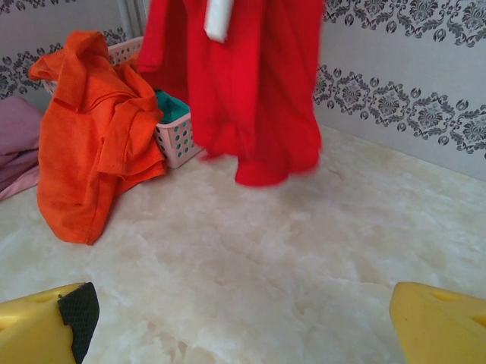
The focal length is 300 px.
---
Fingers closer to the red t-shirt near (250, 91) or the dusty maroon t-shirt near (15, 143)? The red t-shirt.
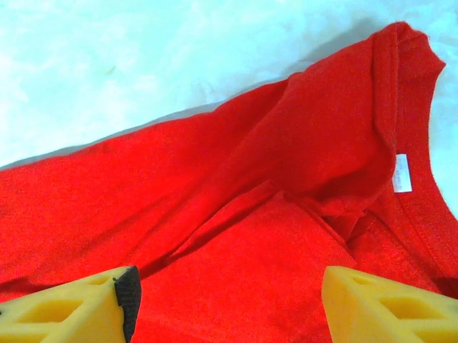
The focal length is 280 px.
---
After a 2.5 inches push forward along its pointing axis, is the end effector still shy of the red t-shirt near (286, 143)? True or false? True.
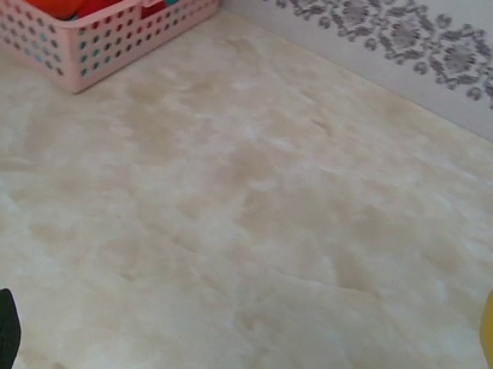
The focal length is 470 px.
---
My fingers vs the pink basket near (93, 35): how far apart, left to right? Left: 5.3 inches.
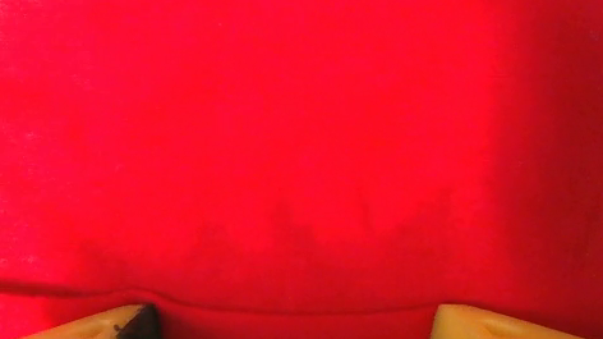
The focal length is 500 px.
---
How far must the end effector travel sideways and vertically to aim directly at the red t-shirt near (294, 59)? Left: 0.0 inches; up: 1.9 inches.
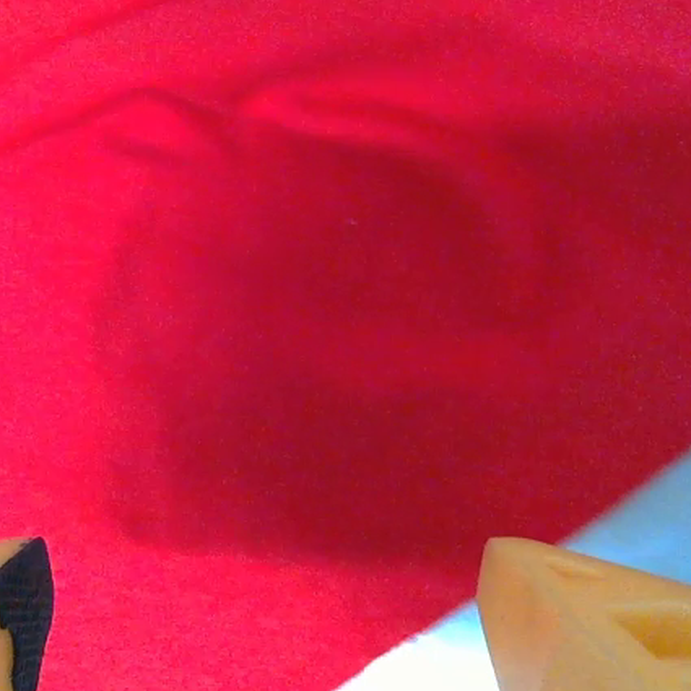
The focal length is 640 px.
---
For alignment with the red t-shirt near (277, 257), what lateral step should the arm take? Right: 0.1 inches.
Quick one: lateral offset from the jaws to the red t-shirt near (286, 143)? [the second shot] Right: 1.6 inches.
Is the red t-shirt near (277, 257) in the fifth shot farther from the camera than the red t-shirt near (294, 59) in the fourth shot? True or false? True.
